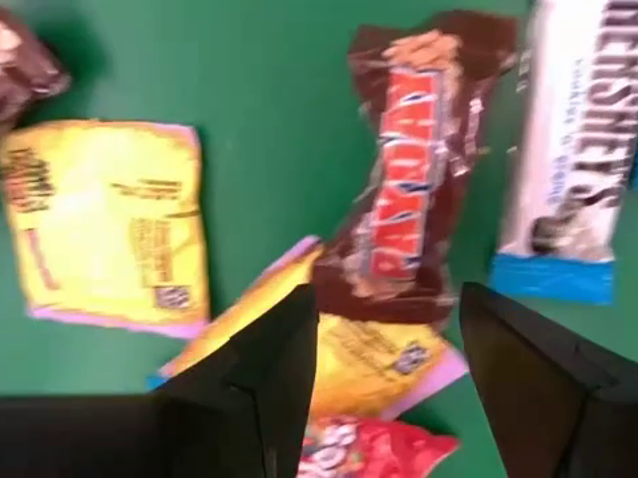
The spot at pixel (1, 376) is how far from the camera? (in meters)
Around 0.198 m
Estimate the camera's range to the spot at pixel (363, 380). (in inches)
Around 5.5 in
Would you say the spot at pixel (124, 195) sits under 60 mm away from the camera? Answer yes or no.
No
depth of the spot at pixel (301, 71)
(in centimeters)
Around 12.9 cm
